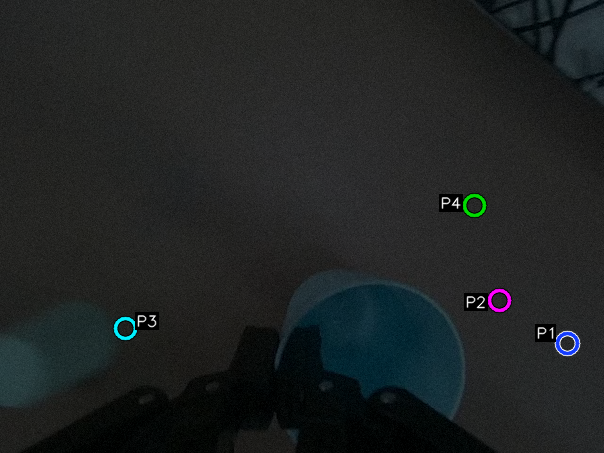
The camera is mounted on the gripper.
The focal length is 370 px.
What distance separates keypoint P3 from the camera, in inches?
~13.9 in

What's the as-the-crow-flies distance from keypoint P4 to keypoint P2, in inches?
~3.6 in

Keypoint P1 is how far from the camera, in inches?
~13.3 in

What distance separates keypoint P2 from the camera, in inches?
~13.3 in

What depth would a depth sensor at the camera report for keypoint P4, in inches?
~13.2 in

